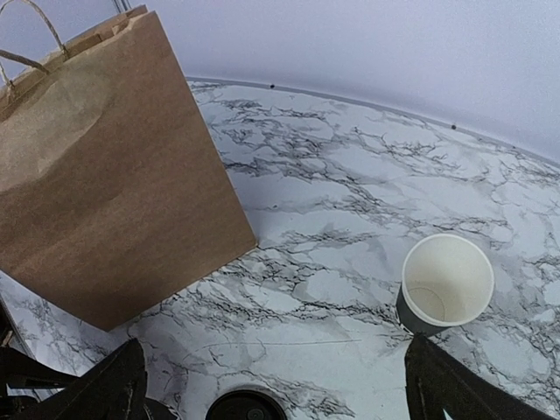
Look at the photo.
Operator: does the surface at (293, 361) exceed 600 mm in distance from the camera
(yes/no)
Robot: No
Operator: Is the gap between the camera and the surface at (303, 271) smaller than 500 mm? (yes/no)
Robot: Yes
Operator: What's the camera's distance to the surface at (430, 387)?
Robot: About 76 mm
Operator: Tell me if the surface at (207, 204) is beyond 200 mm from the camera. (yes/no)
Robot: Yes
Operator: The surface at (465, 190) is how far from the camera?
Robot: About 398 mm
